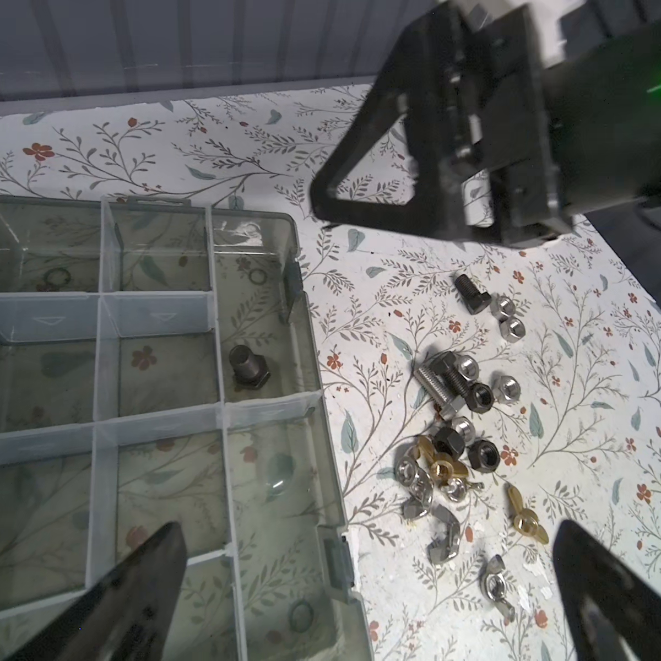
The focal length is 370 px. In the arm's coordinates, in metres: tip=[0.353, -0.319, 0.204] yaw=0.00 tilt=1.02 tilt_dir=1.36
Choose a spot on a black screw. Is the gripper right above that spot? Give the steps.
Black screw: at (476, 299)
Spot straight below the gripper: (274, 555)
Offset right in the picture ≈ 0.178 m
Offset up in the picture ≈ 0.216 m
Picture right, in the arm's axes = (cos(yaw), sin(yaw)) = (cos(0.00), sin(0.00)) = (1.000, 0.000)
Picture up, in the arm's axes = (-sin(yaw), cos(yaw)) = (0.000, 1.000)
Move = offset right × picture right + offset up × picture up = 0.178 × (1.000, 0.000) + 0.216 × (0.000, 1.000) = (0.178, 0.216) m
New position = tip + move = (0.353, -0.319) + (0.178, 0.216) = (0.531, -0.103) m
Distance to move = √(0.178² + 0.216²) = 0.280 m
Lined up (within 0.02 m)? 0.280 ≥ 0.02, so no
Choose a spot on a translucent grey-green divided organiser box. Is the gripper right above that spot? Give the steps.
Translucent grey-green divided organiser box: at (102, 434)
Spot straight below the gripper: (274, 555)
Offset right in the picture ≈ -0.106 m
Offset up in the picture ≈ 0.054 m
Picture right, in the arm's axes = (cos(yaw), sin(yaw)) = (cos(0.00), sin(0.00)) = (1.000, 0.000)
Picture up, in the arm's axes = (-sin(yaw), cos(yaw)) = (0.000, 1.000)
Move = offset right × picture right + offset up × picture up = -0.106 × (1.000, 0.000) + 0.054 × (0.000, 1.000) = (-0.106, 0.054) m
New position = tip + move = (0.353, -0.319) + (-0.106, 0.054) = (0.247, -0.265) m
Distance to move = √((-0.106)² + 0.054²) = 0.119 m
Lined up (within 0.02 m)? 0.119 ≥ 0.02, so no
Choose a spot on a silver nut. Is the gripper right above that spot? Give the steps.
Silver nut: at (513, 331)
Spot straight below the gripper: (274, 555)
Offset right in the picture ≈ 0.234 m
Offset up in the picture ≈ 0.199 m
Picture right, in the arm's axes = (cos(yaw), sin(yaw)) = (cos(0.00), sin(0.00)) = (1.000, 0.000)
Picture up, in the arm's axes = (-sin(yaw), cos(yaw)) = (0.000, 1.000)
Move = offset right × picture right + offset up × picture up = 0.234 × (1.000, 0.000) + 0.199 × (0.000, 1.000) = (0.234, 0.199) m
New position = tip + move = (0.353, -0.319) + (0.234, 0.199) = (0.587, -0.120) m
Distance to move = √(0.234² + 0.199²) = 0.307 m
Lined up (within 0.02 m)? 0.307 ≥ 0.02, so no
